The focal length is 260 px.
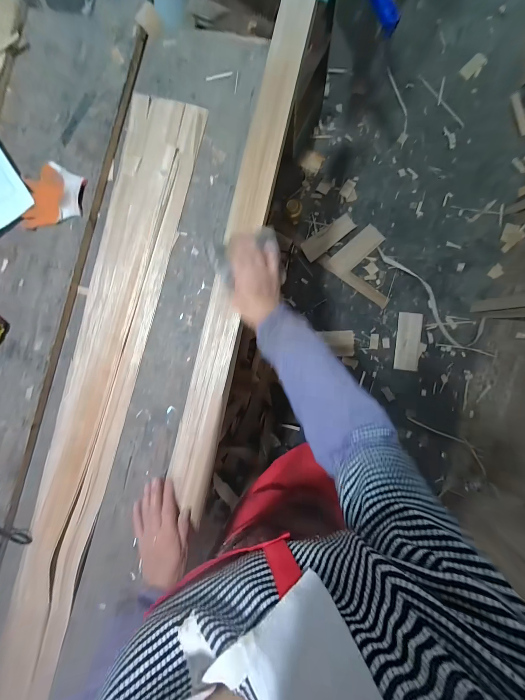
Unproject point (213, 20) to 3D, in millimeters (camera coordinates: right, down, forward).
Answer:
(-153, -1024, 802)

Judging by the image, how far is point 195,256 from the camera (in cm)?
50.9

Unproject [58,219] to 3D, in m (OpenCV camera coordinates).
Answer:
(-0.404, -0.257, 0.510)

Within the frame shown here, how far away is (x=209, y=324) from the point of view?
0.472 meters

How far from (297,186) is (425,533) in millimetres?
1526

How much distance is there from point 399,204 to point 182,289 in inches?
53.50

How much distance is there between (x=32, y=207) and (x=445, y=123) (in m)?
1.911

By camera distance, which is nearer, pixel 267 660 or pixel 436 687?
pixel 436 687

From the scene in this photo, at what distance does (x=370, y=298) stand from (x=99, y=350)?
1203 mm

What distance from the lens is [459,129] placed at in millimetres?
1378

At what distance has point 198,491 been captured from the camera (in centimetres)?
47.6

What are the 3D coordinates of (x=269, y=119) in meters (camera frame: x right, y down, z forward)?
(0.012, -0.418, 0.469)

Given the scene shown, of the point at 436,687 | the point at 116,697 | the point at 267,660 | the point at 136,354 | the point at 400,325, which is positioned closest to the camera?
the point at 436,687

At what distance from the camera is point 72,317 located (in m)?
0.537

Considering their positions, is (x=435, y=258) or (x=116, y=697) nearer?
(x=116, y=697)

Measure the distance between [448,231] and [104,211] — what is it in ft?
5.038

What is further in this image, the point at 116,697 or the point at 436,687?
the point at 116,697

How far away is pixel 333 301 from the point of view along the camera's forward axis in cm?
132.9

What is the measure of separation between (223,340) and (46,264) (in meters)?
0.400

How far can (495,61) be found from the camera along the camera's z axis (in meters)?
1.392

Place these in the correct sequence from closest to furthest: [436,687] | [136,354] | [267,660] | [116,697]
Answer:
1. [436,687]
2. [267,660]
3. [116,697]
4. [136,354]

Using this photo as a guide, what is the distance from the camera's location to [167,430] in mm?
511

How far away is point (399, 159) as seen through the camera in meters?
1.340
